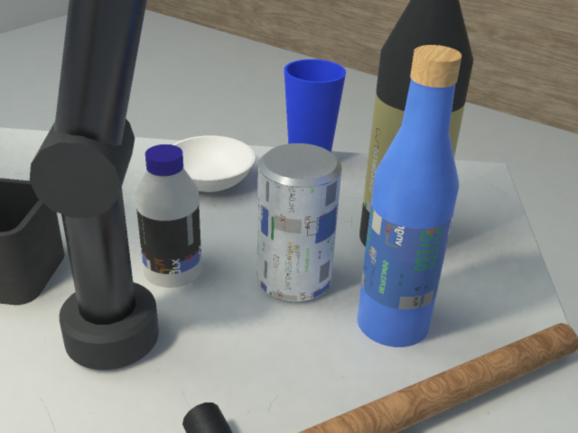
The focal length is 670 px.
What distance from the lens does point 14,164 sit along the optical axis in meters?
0.746

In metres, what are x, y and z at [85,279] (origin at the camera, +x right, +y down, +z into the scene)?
(-0.142, 0.044, 0.467)

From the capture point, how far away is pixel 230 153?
2.465 ft

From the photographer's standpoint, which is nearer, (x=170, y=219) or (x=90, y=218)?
(x=90, y=218)

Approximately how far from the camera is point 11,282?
1.778 ft

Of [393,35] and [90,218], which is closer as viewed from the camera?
[90,218]

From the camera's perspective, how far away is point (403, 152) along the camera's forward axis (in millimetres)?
453

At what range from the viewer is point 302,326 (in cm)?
54.7

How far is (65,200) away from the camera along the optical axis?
41.9 cm

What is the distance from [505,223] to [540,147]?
2.168 meters

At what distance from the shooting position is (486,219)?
689 millimetres

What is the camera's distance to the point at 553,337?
51.0cm

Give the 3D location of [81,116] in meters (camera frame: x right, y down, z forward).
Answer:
(-0.123, -0.059, 0.398)

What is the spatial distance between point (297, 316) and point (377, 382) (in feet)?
0.301

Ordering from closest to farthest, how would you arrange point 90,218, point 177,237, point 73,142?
point 73,142 < point 90,218 < point 177,237

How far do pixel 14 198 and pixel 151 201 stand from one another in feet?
0.467

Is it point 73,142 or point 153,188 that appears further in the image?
point 153,188

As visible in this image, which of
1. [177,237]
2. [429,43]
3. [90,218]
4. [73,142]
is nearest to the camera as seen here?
[73,142]

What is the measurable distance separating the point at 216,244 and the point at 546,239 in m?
1.761

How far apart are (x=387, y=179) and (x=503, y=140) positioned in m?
2.418

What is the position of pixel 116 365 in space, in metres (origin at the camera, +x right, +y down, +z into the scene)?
(-0.128, 0.110, 0.495)

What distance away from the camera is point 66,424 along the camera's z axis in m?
0.458

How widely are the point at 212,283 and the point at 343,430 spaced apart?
202 millimetres
